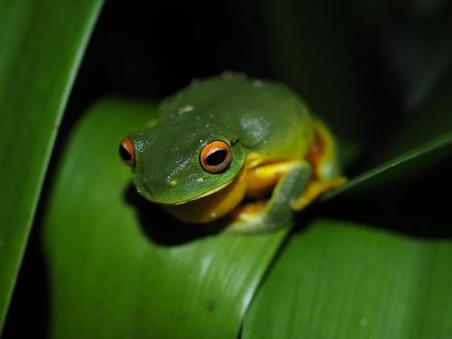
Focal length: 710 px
* **range to the tree frog near (233,155) (mm):** 109
* **the spot at (316,52) observed depth (mm):** 136
* **further back: the spot at (295,205) or the spot at (426,33):** spot at (426,33)
